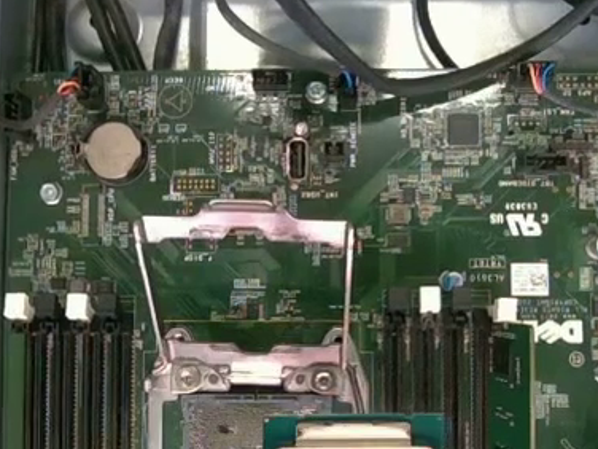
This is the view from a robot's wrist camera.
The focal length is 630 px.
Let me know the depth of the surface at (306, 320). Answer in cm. 21.8 cm
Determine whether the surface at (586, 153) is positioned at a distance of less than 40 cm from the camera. yes
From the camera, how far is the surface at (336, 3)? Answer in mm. 245 mm
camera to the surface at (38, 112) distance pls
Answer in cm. 21.2 cm
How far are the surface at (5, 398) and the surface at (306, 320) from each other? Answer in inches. 4.3 in
